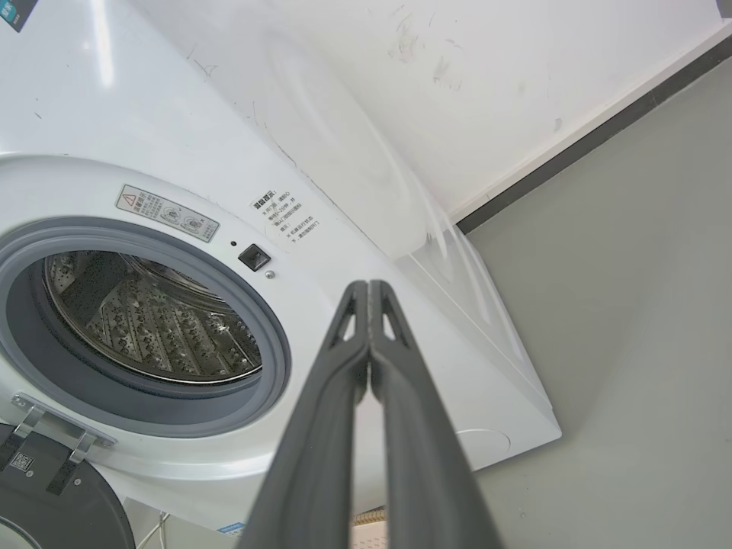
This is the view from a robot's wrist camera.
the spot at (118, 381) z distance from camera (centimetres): 54.5
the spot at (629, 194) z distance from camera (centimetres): 72.4
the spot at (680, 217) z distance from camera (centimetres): 62.0
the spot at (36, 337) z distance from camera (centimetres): 45.4
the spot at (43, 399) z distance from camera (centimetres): 48.3
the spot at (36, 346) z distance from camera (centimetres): 45.5
